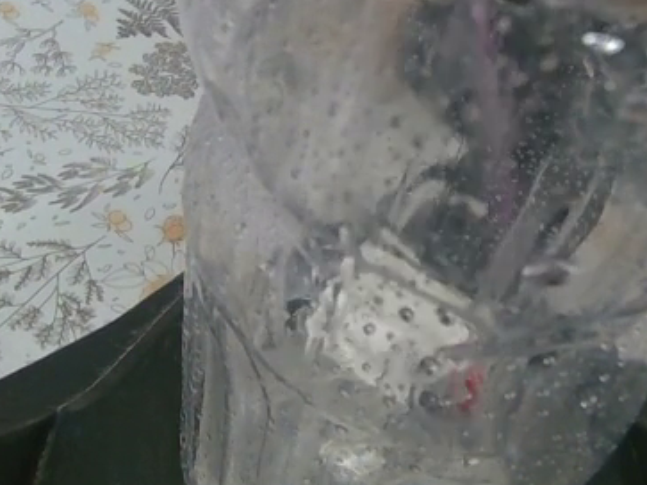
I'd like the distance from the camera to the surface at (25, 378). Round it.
9 centimeters
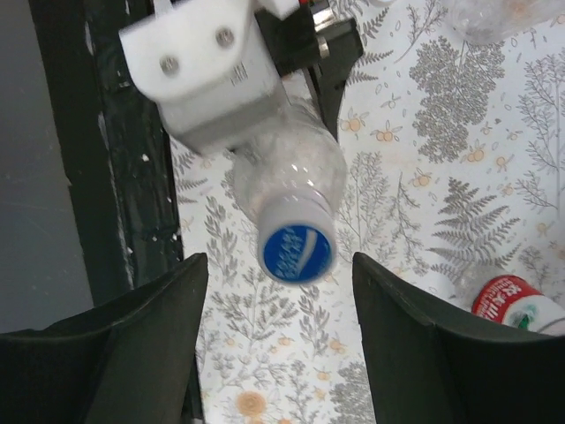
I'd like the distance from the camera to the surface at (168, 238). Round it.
40 centimeters
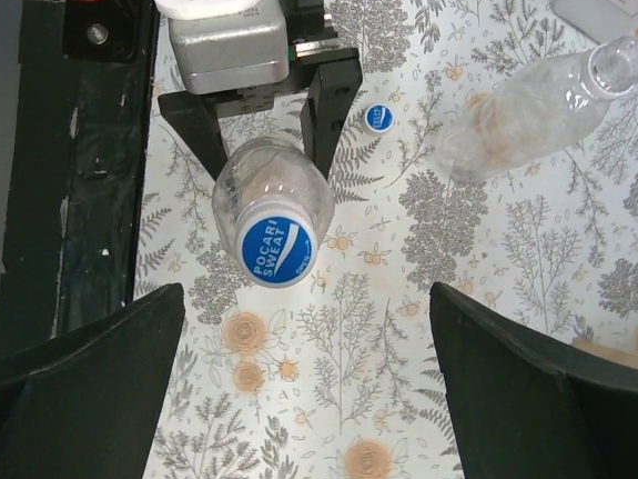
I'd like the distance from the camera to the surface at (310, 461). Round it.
42 centimeters
